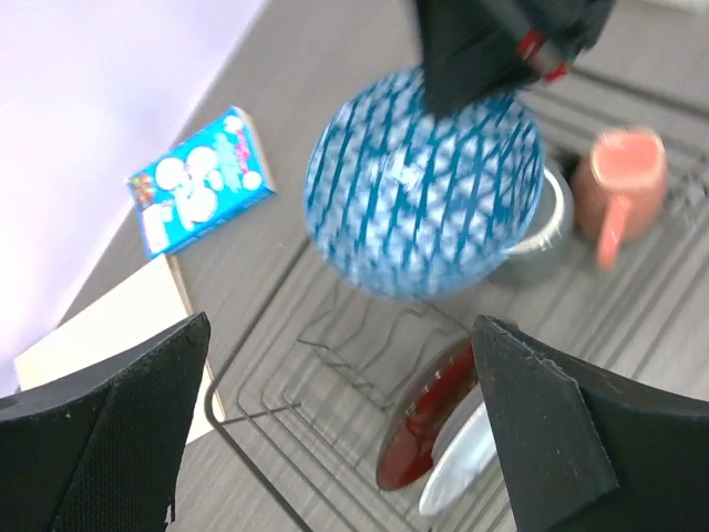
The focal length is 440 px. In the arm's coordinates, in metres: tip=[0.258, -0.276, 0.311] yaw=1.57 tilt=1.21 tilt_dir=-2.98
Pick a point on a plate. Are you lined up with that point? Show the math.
Plate: at (439, 387)
Spot straight below the gripper: (440, 358)
Gap right in the image ≈ -0.003 m
Gap up in the image ≈ -0.018 m
Image right, in the arm's axes = (cos(yaw), sin(yaw)) = (cos(1.57), sin(1.57)) = (0.001, 1.000)
Image up, in the arm's axes = (-sin(yaw), cos(yaw)) = (-1.000, 0.001)
Move = gap right × image right + gap up × image up = -0.003 × (0.001, 1.000) + (-0.018) × (-1.000, 0.001) = (0.018, -0.003) m
Target = tip + move = (0.258, -0.276) + (0.018, -0.003) = (0.276, -0.279) m
Length of the move = √(0.018² + (-0.003)²) = 0.018 m
Lined up (within 0.02 m)? 0.018 < 0.02, so yes
